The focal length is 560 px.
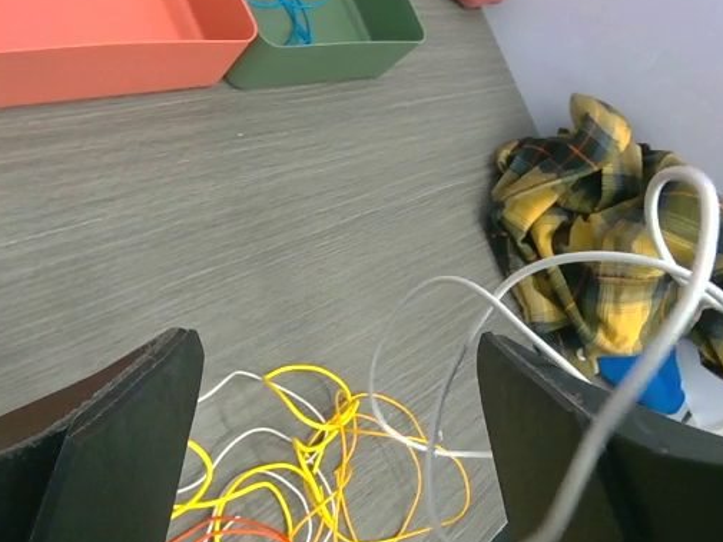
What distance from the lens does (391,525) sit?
1.297ft

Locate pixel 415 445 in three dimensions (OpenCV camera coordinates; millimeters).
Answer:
(41, 132, 425)

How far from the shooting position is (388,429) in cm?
41.5

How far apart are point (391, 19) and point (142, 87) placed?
0.253 metres

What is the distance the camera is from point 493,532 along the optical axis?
454mm

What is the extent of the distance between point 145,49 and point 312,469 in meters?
0.279

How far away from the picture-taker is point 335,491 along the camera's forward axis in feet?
1.224

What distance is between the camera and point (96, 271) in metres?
0.323

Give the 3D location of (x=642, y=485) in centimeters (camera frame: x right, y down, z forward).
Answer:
(3.4, 2.6, 6.8)

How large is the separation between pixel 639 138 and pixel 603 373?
0.928ft

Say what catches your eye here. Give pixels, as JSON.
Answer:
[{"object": "white cable", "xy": [682, 173]}]

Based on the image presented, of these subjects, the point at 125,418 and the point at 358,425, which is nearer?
the point at 125,418

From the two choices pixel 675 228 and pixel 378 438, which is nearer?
pixel 378 438

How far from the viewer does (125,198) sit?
347mm

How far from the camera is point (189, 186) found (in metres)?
0.377

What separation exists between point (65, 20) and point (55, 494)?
371 millimetres

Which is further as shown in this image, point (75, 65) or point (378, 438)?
point (378, 438)

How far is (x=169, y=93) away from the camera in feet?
1.276
